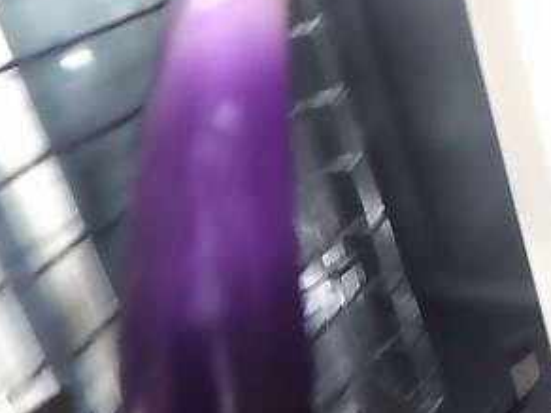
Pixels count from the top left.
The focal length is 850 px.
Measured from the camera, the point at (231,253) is 7 inches away.
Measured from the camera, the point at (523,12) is 5 inches away.
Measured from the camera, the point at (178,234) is 8 inches away.
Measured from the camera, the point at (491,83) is 6 inches away.
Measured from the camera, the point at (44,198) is 10 inches away.
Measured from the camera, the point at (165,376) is 7 inches away.
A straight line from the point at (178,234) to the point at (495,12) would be 3 inches long.
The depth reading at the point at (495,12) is 5 inches.
